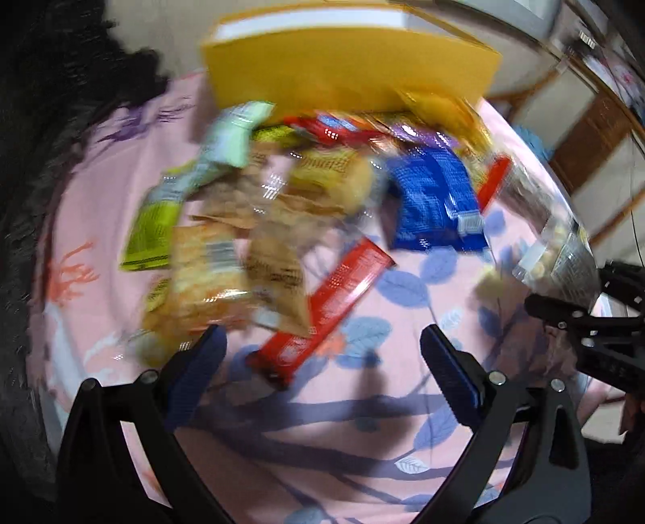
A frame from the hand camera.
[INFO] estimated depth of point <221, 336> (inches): 4.1
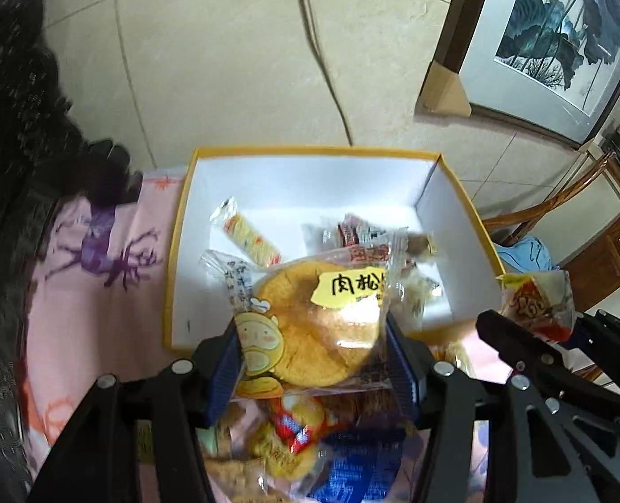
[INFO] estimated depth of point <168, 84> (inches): 12.1
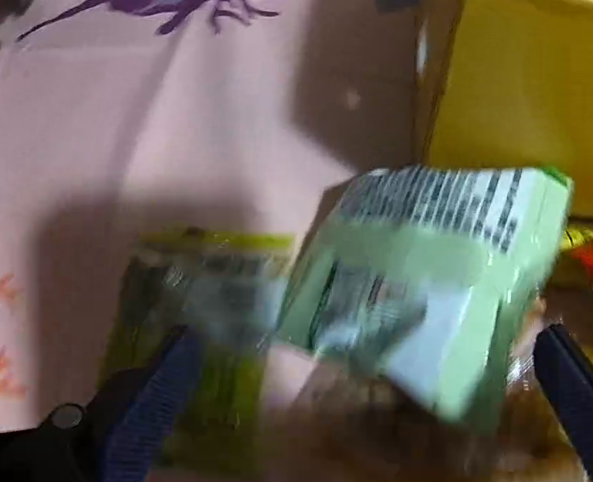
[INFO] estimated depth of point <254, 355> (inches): 6.1
